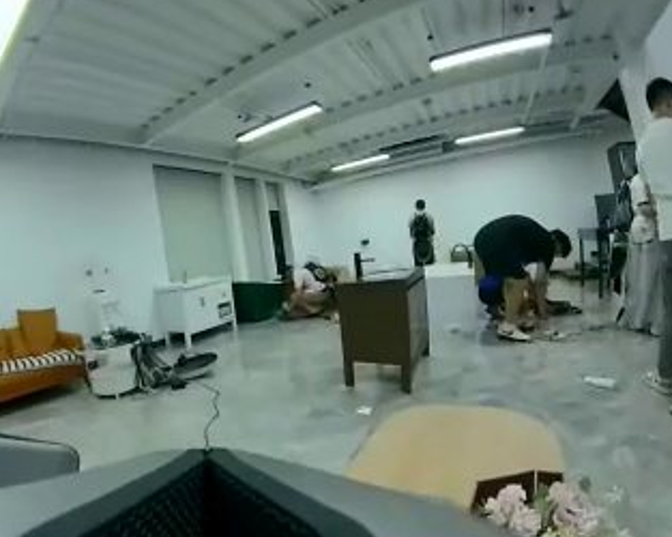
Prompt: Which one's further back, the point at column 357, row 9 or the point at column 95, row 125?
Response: the point at column 95, row 125

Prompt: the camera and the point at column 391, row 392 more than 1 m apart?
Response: yep

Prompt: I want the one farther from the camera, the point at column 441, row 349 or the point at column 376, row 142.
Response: the point at column 376, row 142

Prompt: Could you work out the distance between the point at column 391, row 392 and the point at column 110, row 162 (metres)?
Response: 3.84 m

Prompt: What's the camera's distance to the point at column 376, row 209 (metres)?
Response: 6.15 m

